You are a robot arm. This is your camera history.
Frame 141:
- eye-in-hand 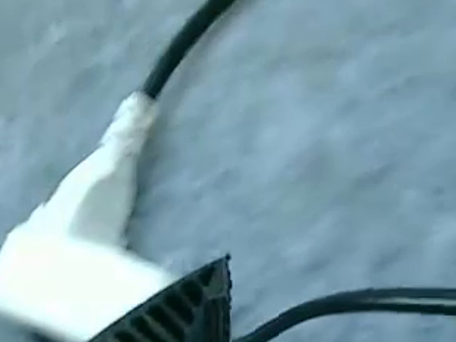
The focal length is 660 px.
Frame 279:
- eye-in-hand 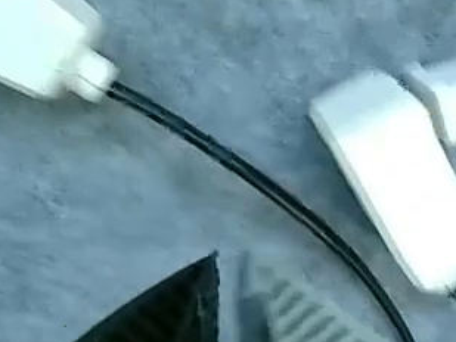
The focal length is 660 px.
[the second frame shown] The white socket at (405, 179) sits 148 millimetres from the camera.
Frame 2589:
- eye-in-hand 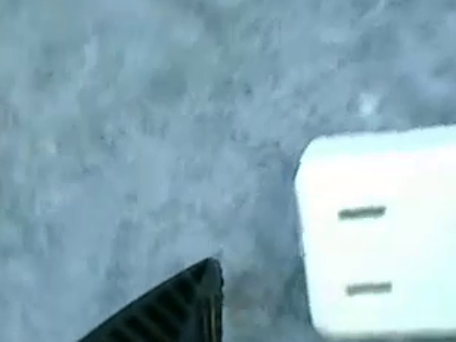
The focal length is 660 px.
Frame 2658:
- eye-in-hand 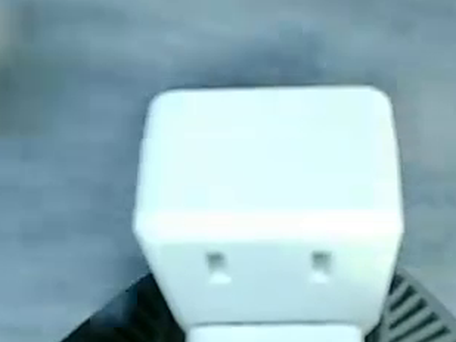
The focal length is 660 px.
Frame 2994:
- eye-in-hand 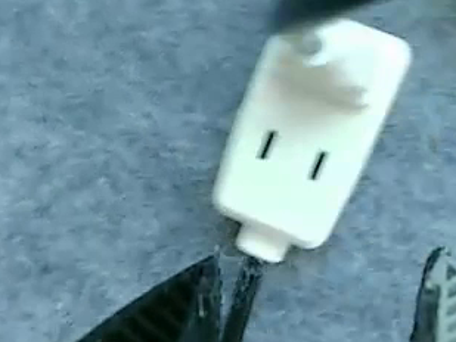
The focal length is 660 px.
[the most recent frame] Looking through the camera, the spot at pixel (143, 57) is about 166 millimetres away.
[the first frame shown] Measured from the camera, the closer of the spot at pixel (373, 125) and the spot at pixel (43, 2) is the spot at pixel (373, 125).
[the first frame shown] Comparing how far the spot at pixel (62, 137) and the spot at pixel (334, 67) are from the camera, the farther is the spot at pixel (62, 137).
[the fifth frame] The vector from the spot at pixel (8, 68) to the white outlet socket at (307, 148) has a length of 85 millimetres.
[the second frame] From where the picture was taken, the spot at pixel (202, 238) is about 179 millimetres away.
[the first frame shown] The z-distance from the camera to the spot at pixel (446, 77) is 137 millimetres.
